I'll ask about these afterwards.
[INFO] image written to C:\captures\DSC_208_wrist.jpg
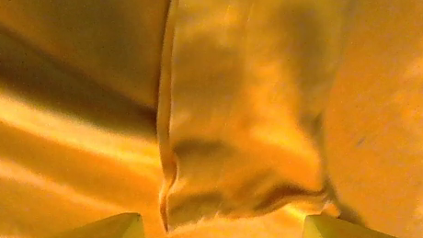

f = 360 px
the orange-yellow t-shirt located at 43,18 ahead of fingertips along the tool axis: 21 mm
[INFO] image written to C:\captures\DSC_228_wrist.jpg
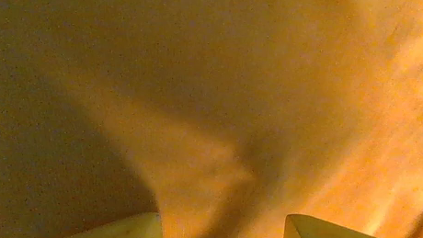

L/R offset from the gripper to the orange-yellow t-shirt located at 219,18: left: 1 mm
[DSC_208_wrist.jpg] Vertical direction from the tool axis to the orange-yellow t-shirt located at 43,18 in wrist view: up
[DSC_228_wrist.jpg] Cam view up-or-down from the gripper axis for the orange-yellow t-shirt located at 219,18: up
